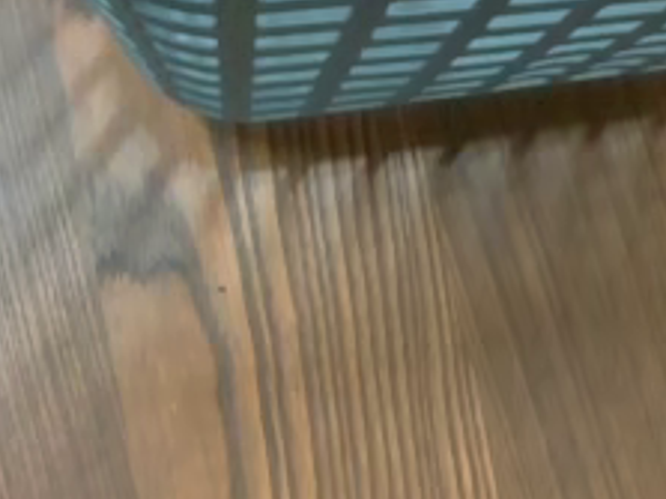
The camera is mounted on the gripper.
The front-to-back separation from the spot at pixel <622, 16> back to the spot at pixel <162, 138> is 14.0 cm.
The range from the camera to the spot at pixel <545, 470> is 43.9 cm.
In camera coordinates, the spot at pixel <246, 467> has a depth of 42.6 cm.
The depth of the spot at pixel <589, 348> is 45.0 cm.
From the look of it, the spot at pixel <231, 321> is 43.5 cm from the camera.
The depth of the spot at pixel <282, 222> is 44.4 cm.
A string stretched from the spot at pixel <589, 348> to the spot at pixel <622, 16> would measure 19.2 cm.
From the spot at pixel <162, 138> to the spot at pixel <282, 222> it is 6.5 cm.
